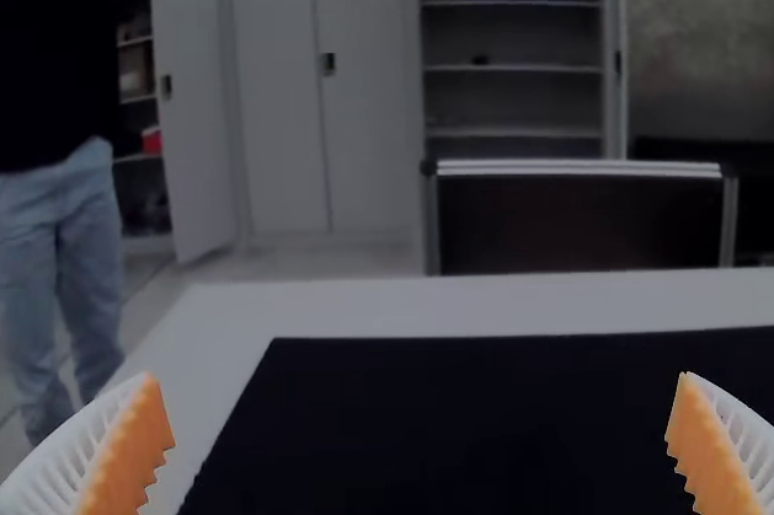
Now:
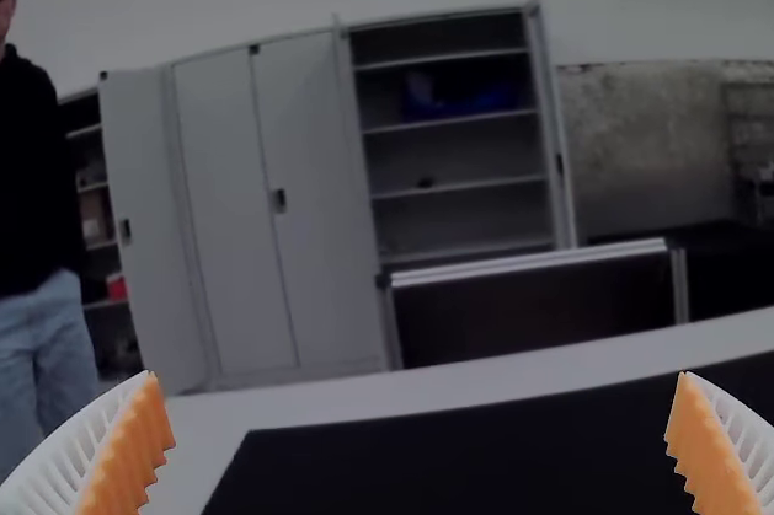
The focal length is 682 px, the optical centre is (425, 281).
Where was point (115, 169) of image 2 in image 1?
[160, 25]
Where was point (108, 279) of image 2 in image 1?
[144, 133]
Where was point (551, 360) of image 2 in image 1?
[596, 288]
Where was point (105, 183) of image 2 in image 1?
[149, 37]
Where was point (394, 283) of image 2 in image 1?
[440, 171]
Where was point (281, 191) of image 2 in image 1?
[331, 54]
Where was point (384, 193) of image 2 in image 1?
[437, 66]
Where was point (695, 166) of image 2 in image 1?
[751, 84]
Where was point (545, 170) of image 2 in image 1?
[602, 64]
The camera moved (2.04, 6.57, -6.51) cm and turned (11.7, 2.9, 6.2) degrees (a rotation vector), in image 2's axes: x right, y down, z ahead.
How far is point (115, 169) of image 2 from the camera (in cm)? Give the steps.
Match in image 1: (160, 25)
Lens distortion: too large to triangulate
Depth: about 304.9 cm
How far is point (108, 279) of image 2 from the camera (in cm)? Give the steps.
Match in image 1: (144, 133)
Lens distortion: too large to triangulate
Depth: about 364.7 cm
